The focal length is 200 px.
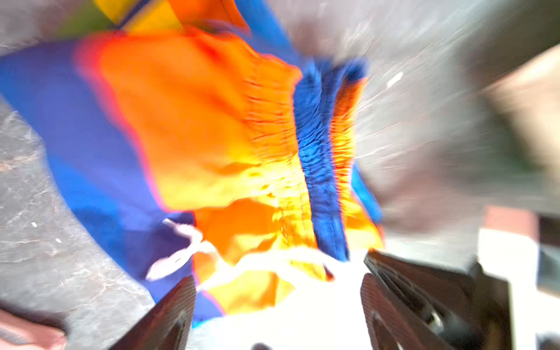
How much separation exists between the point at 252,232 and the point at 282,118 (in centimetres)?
9.1

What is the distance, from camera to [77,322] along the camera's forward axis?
26.2 centimetres

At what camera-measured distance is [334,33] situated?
0.650ft

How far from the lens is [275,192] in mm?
161

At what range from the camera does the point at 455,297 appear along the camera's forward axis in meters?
0.15

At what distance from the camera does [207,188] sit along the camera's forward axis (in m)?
0.14

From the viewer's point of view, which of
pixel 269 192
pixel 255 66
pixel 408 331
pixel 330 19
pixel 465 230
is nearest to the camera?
pixel 408 331

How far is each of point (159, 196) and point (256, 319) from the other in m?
0.23

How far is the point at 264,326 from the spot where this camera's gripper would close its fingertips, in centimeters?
24.2

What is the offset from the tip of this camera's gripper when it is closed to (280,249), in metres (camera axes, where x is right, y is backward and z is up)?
(0.003, -0.070, -0.008)

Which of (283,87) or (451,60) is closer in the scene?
(283,87)

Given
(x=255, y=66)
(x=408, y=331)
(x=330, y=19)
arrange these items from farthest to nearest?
(x=330, y=19), (x=255, y=66), (x=408, y=331)

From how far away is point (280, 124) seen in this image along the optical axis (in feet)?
0.48

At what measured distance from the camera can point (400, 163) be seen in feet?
0.77

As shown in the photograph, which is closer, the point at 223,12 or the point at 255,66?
the point at 255,66

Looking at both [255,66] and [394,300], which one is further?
[255,66]

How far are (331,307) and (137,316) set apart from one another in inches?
10.45

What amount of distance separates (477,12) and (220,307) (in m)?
0.37

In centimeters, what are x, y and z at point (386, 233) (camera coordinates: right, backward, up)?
(14.1, -25.6, -7.3)

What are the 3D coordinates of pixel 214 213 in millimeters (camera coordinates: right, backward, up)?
(-57, -177, -34)

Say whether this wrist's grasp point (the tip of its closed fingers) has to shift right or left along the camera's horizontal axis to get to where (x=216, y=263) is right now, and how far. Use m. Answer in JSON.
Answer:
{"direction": "left", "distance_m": 0.051}

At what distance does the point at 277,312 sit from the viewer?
0.903 feet

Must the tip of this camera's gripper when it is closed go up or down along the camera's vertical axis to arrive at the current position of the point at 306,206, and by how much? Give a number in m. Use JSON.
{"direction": "up", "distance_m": 0.026}

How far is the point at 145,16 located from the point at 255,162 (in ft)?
0.49

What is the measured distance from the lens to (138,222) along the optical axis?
0.19 meters

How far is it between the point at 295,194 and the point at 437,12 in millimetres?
226

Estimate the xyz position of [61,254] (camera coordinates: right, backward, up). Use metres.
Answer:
(-0.263, -0.239, -0.093)
